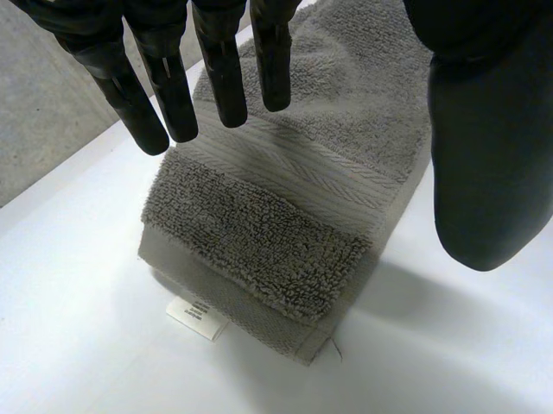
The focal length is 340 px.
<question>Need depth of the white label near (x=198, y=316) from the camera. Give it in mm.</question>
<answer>Close to 183 mm.</answer>
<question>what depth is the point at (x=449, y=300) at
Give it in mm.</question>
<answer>The point at (x=449, y=300) sits about 155 mm away.</answer>
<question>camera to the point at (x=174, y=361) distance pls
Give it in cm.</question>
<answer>Its depth is about 16.9 cm.</answer>
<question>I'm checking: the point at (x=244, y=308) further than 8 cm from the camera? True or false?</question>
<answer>true</answer>
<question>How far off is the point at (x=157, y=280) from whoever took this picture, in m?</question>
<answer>It's roughly 0.219 m from the lens.</answer>
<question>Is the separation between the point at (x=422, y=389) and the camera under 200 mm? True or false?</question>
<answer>true</answer>
